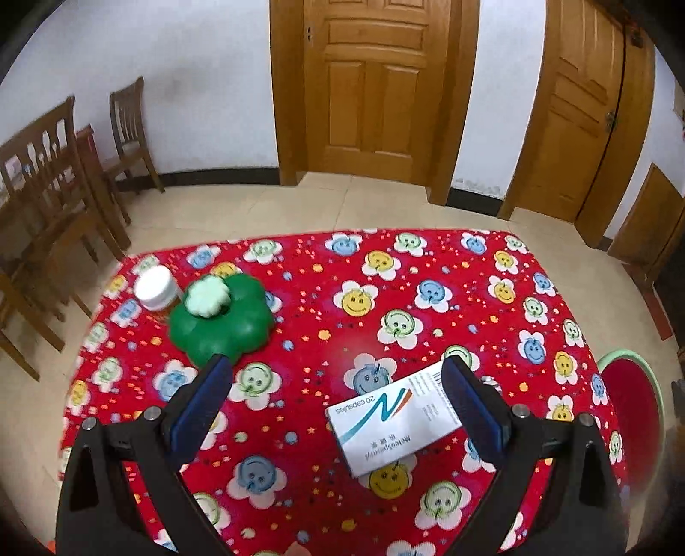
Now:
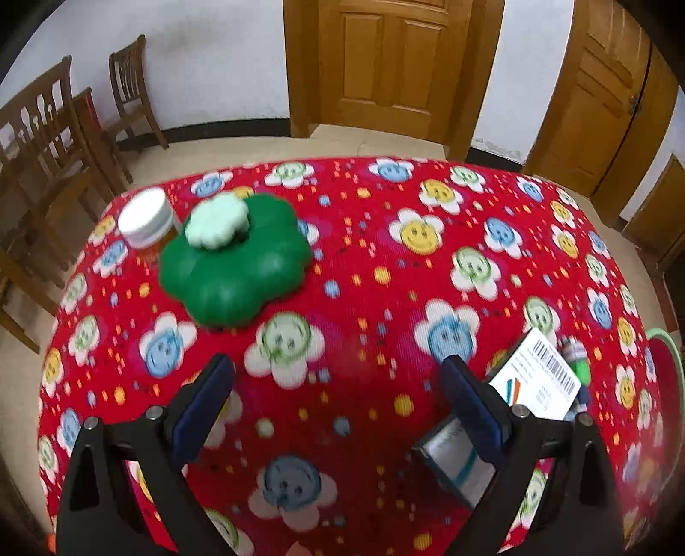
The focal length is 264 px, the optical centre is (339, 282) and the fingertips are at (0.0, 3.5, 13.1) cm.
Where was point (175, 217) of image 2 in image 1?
[178, 288]
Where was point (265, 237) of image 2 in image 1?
[241, 309]
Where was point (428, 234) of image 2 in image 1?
[364, 300]
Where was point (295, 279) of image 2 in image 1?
[262, 339]
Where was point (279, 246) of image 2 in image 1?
[251, 315]
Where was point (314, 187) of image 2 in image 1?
[280, 264]
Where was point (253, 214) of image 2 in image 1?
[233, 292]
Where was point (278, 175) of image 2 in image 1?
[254, 252]
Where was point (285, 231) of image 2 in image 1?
[256, 304]
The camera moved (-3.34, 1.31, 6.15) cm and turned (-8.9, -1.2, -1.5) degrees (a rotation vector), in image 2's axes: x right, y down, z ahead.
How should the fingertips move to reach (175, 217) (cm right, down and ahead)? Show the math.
In image 1: (178, 288)
Lens distortion: too large to triangulate
Estimated depth ~ 15.0 cm
Right of the camera ~ -11.2 cm
Down from the camera ~ -4.4 cm
Offset = (right, down, depth) - fingertips = (-11.2, -4.4, 15.0) - (0.0, 3.5, 13.1) = (-11.2, -7.9, 1.9) cm
Between the fingers? no
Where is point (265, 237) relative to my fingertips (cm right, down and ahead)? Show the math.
In image 1: (241, 309)
Lens distortion: too large to triangulate
Estimated depth ~ 13.7 cm
Right of the camera ~ -4.0 cm
Down from the camera ~ -2.4 cm
Offset = (right, down, depth) - fingertips = (-4.0, -2.4, 13.7) - (0.0, 3.5, 13.1) = (-4.0, -5.9, 0.6) cm
Between the fingers? no
